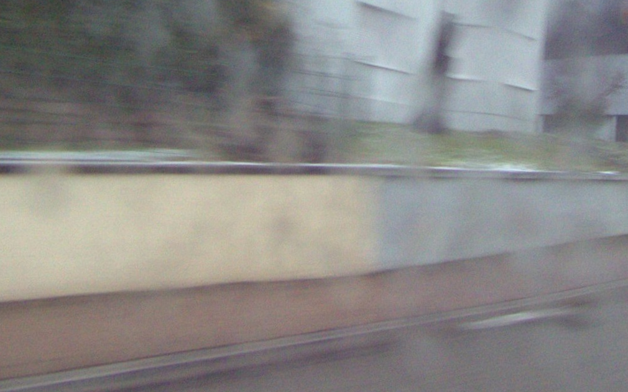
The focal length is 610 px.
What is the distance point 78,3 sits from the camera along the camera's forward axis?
6994 millimetres

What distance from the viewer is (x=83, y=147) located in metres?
7.18

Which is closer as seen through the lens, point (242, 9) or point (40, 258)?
point (40, 258)

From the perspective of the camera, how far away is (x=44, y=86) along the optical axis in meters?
7.29

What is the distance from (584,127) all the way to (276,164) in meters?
9.99

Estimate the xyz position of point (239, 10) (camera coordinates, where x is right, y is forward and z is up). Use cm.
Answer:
(-130, 1046, 310)

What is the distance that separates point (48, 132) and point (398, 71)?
8464mm

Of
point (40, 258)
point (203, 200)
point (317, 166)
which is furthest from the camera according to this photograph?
point (317, 166)

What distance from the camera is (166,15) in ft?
24.4

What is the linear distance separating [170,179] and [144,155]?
781 millimetres

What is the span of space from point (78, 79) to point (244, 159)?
2.66 m

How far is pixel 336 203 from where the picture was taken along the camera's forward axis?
6.48m

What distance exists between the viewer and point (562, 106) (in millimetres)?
13787

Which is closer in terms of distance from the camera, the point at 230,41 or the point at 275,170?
the point at 275,170

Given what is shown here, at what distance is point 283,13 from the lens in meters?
10.9

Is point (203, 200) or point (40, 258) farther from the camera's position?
point (203, 200)

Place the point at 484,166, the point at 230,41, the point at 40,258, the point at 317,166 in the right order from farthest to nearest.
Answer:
the point at 230,41
the point at 484,166
the point at 317,166
the point at 40,258

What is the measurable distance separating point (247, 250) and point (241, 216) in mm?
342

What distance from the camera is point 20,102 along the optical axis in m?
7.22

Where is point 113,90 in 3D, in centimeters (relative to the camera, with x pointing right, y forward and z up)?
(-249, 755, 126)

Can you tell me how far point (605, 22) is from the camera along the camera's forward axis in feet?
77.1

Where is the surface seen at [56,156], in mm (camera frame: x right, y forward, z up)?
(-2523, 6051, 373)

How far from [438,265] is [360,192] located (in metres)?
1.36
